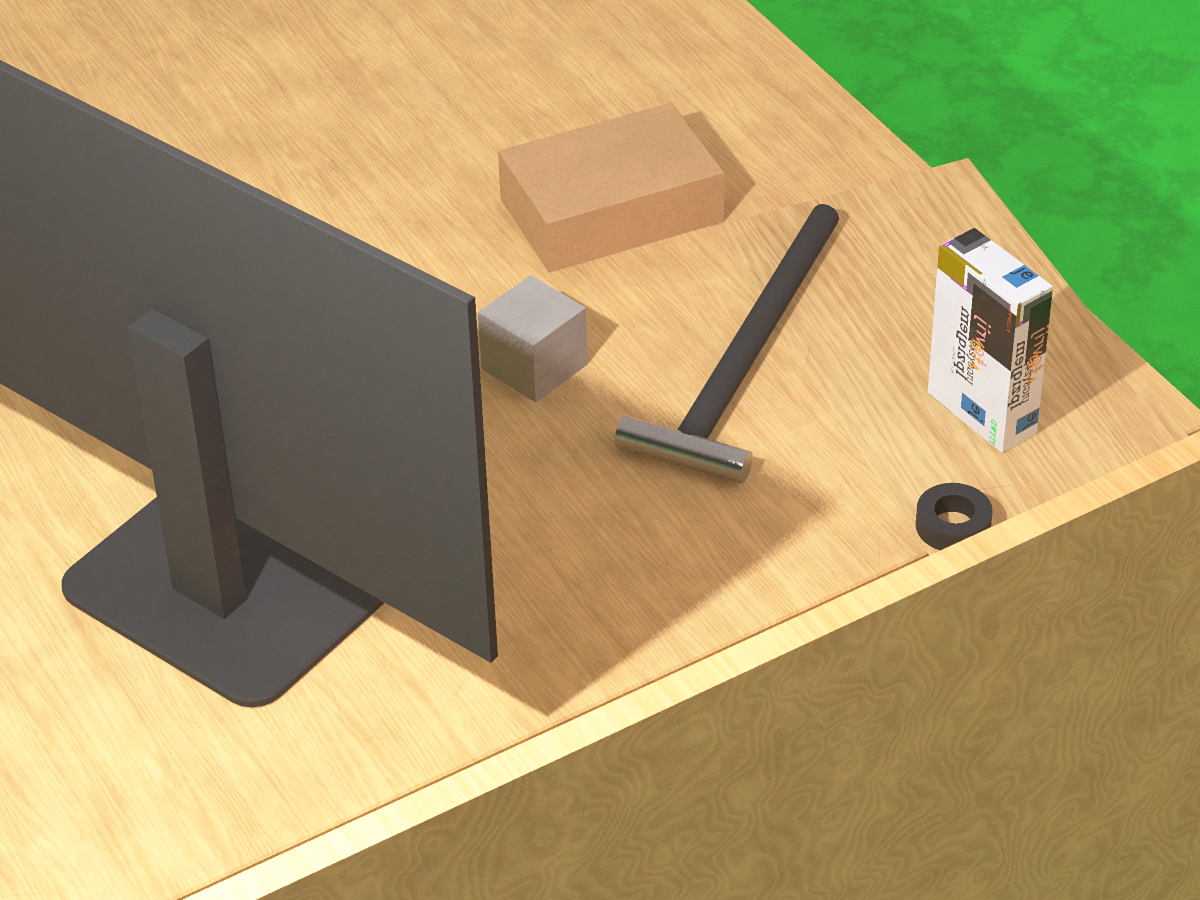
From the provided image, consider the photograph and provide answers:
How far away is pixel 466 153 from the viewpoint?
271.2cm

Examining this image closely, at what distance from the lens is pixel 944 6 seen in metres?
3.953

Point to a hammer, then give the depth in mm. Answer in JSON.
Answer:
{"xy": [731, 369], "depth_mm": 2455}

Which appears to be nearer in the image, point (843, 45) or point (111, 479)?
point (111, 479)

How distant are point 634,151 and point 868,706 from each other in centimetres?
96.6

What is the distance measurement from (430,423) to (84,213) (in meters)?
0.321

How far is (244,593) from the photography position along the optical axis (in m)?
2.289

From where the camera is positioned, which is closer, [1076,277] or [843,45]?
[1076,277]

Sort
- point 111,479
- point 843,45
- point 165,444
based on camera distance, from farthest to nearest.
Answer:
point 843,45
point 111,479
point 165,444

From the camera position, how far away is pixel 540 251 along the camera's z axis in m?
2.591

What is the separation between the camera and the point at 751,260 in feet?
8.509

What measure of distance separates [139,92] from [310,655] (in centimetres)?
75.8

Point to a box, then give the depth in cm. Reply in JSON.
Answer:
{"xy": [989, 339], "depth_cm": 235.4}

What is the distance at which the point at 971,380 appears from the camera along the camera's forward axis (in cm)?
240.1

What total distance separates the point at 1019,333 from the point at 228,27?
0.927 metres

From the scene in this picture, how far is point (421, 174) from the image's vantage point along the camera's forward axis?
269.1cm

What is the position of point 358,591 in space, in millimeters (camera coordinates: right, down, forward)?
(-187, 110, 2300)

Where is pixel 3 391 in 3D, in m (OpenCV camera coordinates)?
(-0.500, -0.049, 2.490)

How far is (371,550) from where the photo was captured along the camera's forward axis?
2.138 meters
